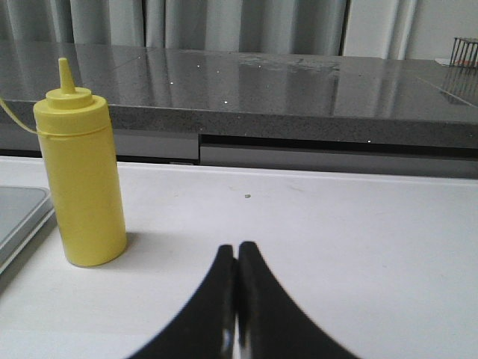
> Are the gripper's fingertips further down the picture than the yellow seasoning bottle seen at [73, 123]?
yes
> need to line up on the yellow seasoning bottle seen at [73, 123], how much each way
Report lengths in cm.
left by 13.9 / up by 0.0
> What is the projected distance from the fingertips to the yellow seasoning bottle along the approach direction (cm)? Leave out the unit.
20.1
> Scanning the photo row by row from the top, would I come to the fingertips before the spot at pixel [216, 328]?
yes
